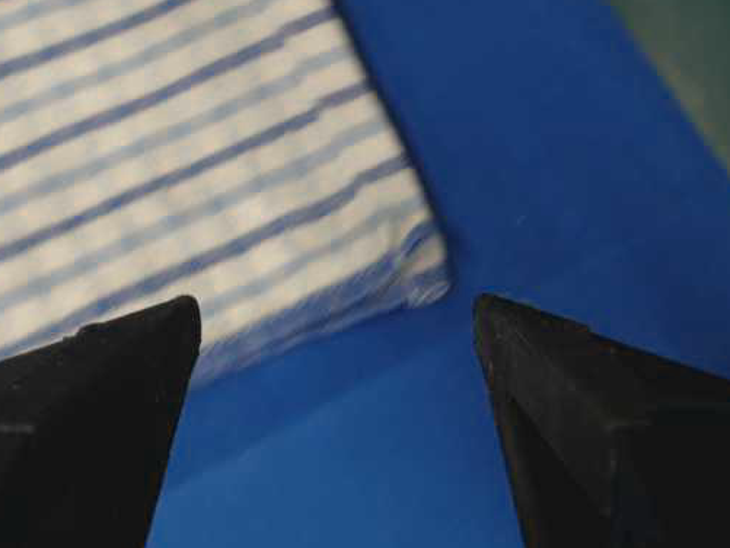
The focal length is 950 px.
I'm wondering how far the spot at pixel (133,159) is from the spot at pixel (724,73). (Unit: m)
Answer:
0.182 m.
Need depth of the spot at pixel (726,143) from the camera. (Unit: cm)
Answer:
28.8 cm.
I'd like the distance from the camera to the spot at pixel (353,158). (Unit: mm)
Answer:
278 mm.
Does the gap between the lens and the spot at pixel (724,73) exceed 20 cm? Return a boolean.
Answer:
True
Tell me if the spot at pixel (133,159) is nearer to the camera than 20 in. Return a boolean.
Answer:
True
